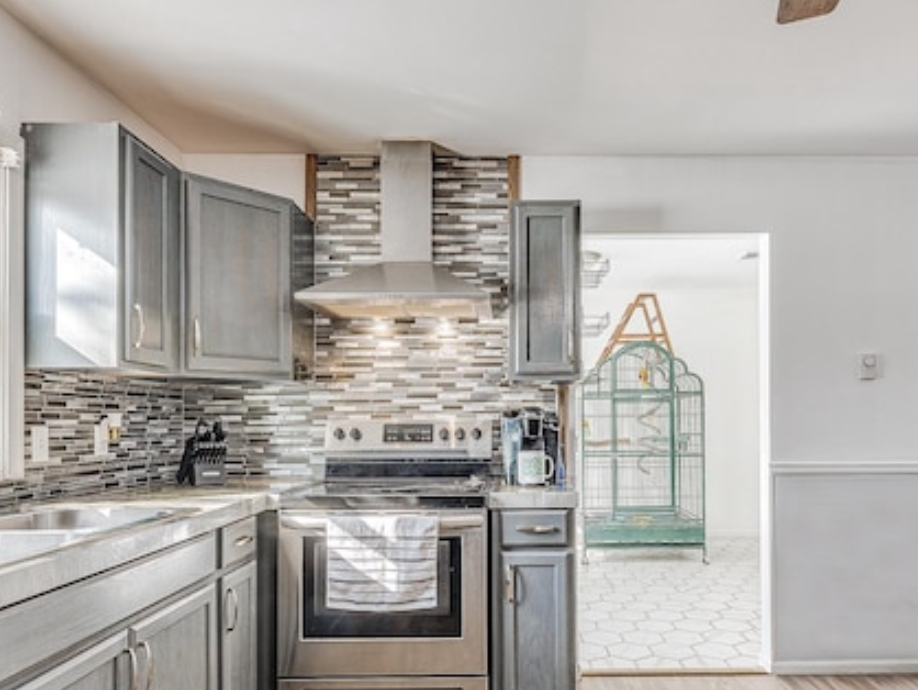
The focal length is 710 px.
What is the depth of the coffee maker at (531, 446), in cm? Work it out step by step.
Endpoints: (532, 406), (532, 486)
Physical span: about 34.5 cm
Apparent span = 486 - 406 = 80 px
Depth = focal length * physical span / apparent span = 710 * 34.5 / 80 = 306.2 cm
